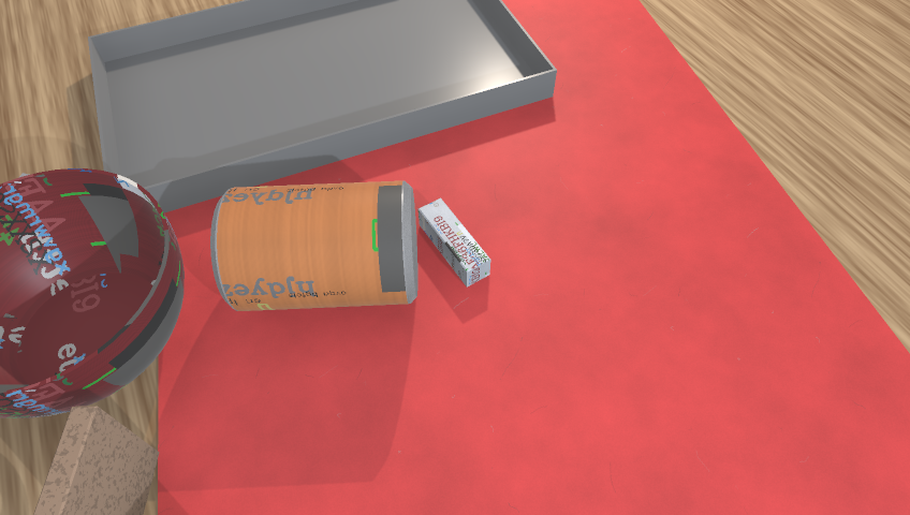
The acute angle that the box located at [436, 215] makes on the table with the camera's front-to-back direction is 32°.
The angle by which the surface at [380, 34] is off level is 0°.
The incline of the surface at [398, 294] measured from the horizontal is 90°.
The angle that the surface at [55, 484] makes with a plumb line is 90°.
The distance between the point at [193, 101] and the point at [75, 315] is 7.9 inches.
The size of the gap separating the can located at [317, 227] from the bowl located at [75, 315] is 0.7 inches.
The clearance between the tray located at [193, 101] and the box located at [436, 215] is 3.1 inches.
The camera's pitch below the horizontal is 55°.
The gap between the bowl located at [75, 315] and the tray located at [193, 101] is 1.0 inches.
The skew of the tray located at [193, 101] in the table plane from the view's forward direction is 68°.
